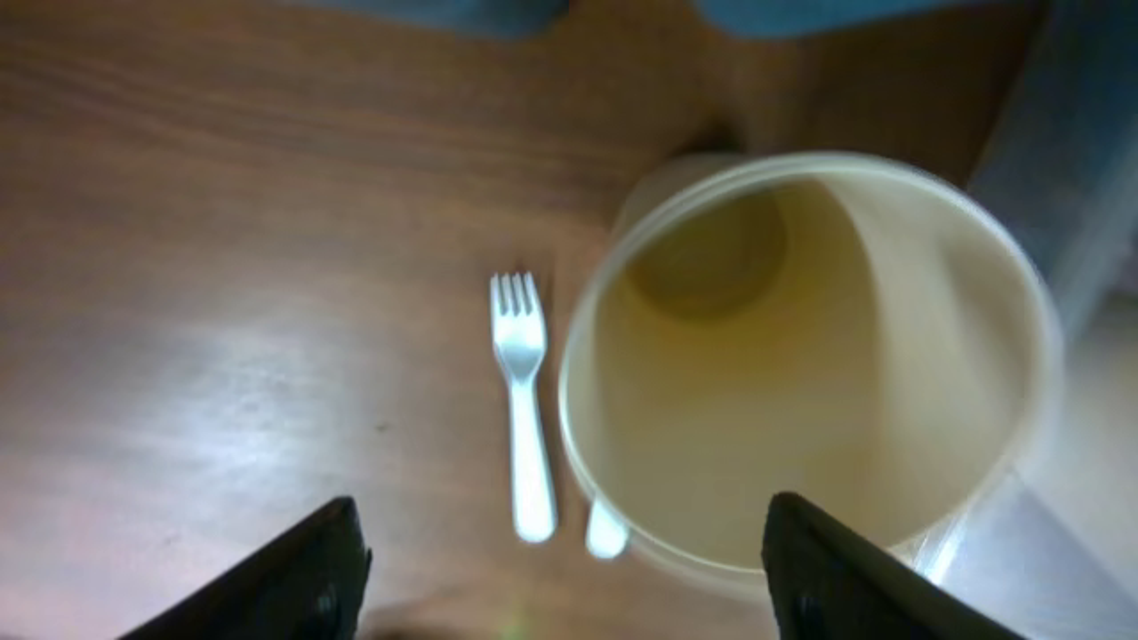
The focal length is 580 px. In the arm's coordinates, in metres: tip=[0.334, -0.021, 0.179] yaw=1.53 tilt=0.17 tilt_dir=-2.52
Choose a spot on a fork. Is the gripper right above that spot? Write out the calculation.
Fork: at (516, 303)
Where the gripper would land: (582, 432)
Offset right in the picture ≈ -0.046 m
Offset up in the picture ≈ -0.020 m, after correcting for the viewing angle (in raw pixels, the point is above the landing spot)
Picture right, in the arm's axes = (cos(yaw), sin(yaw)) = (cos(1.53), sin(1.53)) = (0.041, 0.999)
Picture up, in the arm's axes = (-sin(yaw), cos(yaw)) = (-0.999, 0.041)
Move = offset right * picture right + offset up * picture up = -0.046 * (0.041, 0.999) + (-0.020) * (-0.999, 0.041) = (0.018, -0.047) m
Target = tip + move = (0.334, -0.021) + (0.018, -0.047) = (0.352, -0.068) m
Distance to move = sqrt(0.018^2 + (-0.047)^2) = 0.050 m
Lined up (within 0.02 m)? 0.050 >= 0.02, so no
